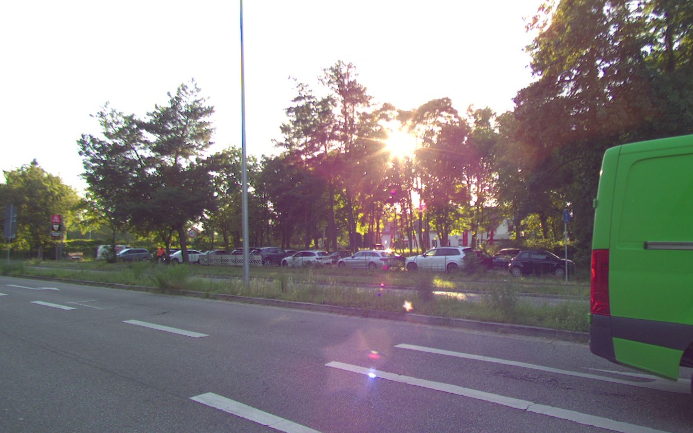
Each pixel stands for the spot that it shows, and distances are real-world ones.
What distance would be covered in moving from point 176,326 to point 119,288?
10145 millimetres

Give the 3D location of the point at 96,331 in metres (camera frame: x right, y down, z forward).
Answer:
(-4.53, 2.03, 9.10)

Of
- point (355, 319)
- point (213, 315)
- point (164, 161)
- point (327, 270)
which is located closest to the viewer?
point (355, 319)

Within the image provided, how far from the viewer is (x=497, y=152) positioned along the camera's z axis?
41.5 m

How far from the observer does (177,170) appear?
39701 mm

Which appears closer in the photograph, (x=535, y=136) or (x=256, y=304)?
(x=256, y=304)

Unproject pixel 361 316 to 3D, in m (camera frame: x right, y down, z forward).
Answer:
(0.32, 2.00, 9.83)

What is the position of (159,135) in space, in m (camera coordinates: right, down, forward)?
(-14.76, -6.27, 40.18)

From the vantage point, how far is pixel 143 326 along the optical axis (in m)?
9.47

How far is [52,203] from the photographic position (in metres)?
72.9

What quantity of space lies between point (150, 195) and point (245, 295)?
33080 millimetres

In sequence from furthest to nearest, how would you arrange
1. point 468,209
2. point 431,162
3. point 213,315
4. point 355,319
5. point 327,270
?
point 468,209 > point 431,162 > point 327,270 > point 213,315 > point 355,319

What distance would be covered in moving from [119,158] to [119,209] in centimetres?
395

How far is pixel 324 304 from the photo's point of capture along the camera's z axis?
1106cm

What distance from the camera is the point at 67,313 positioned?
11.8m

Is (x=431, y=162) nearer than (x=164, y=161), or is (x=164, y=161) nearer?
(x=164, y=161)

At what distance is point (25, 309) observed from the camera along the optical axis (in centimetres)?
1284

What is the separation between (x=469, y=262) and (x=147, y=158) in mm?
30603

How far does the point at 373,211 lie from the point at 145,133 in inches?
894

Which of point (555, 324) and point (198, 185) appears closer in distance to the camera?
point (555, 324)

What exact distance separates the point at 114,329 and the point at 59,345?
1449 mm

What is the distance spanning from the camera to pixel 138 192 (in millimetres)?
39239

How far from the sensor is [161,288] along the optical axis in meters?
16.2
